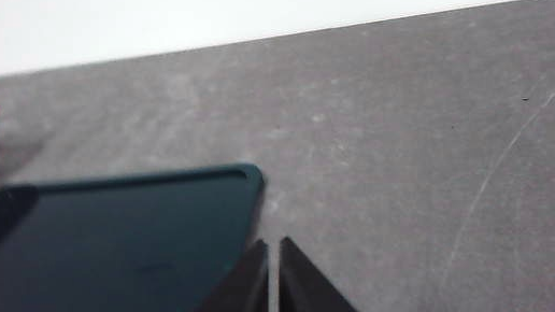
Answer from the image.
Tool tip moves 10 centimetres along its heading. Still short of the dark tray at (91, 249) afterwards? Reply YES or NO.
YES

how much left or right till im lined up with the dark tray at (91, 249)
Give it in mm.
left: 132 millimetres

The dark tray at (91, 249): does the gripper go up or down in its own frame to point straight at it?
down

